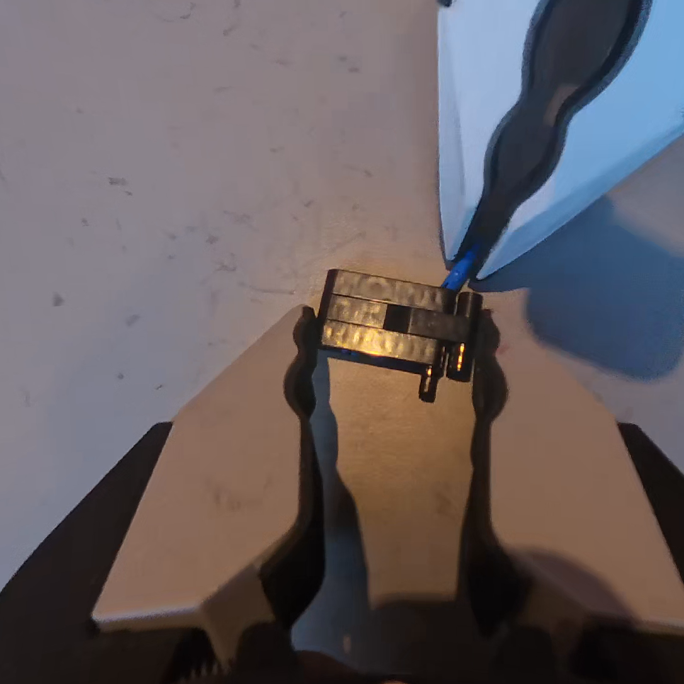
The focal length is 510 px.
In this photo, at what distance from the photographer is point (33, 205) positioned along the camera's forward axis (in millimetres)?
178

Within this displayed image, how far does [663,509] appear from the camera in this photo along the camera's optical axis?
0.070 metres

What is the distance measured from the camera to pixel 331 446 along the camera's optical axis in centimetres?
14.6

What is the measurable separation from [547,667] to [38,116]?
0.700ft

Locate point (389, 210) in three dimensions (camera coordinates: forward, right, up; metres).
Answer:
(0.164, 0.017, 0.042)

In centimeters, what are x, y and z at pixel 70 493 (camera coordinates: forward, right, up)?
(15.2, -7.5, -4.3)

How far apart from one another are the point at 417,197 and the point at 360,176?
0.020 m

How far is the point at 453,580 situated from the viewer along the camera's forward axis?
13.3 centimetres

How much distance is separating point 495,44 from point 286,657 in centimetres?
12.4

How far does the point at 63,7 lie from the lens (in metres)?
0.199

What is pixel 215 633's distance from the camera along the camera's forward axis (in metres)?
0.064

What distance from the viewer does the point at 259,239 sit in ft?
0.546

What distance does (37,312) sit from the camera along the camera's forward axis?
0.168 metres

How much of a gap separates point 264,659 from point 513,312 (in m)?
0.120

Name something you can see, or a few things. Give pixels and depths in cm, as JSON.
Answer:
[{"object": "blue pin", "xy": [461, 272], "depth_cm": 15.1}, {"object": "pale table", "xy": [57, 150], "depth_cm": 18.3}]
